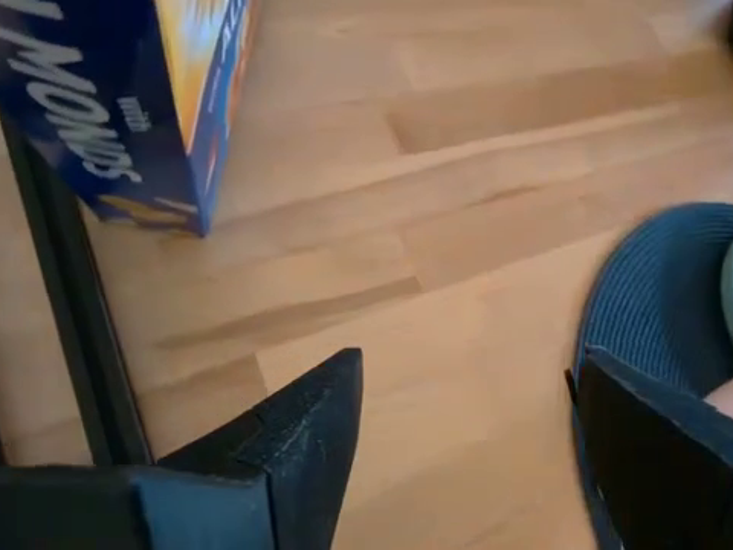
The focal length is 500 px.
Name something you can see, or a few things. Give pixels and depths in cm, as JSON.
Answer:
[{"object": "mat", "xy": [654, 303], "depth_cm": 35.1}]

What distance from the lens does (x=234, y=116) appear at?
0.308m

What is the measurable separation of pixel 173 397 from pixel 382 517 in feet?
0.418

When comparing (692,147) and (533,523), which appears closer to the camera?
(533,523)

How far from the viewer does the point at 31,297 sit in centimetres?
25.3

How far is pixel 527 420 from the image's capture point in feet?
0.996

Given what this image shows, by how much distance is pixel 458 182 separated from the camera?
1.128ft

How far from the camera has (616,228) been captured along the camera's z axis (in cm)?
36.8

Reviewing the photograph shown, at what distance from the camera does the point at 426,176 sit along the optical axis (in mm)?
339

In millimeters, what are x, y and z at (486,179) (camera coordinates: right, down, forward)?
(87, -69, 351)

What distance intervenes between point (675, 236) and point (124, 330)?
0.396 metres

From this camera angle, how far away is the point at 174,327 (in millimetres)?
274

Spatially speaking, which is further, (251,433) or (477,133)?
(477,133)

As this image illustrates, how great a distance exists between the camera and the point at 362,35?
0.361 meters

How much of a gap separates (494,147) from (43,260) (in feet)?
0.939

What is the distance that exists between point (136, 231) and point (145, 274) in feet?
0.082

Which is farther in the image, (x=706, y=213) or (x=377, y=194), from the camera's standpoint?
(x=706, y=213)

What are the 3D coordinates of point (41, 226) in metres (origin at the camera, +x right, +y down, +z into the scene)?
(-0.159, -0.024, 0.260)
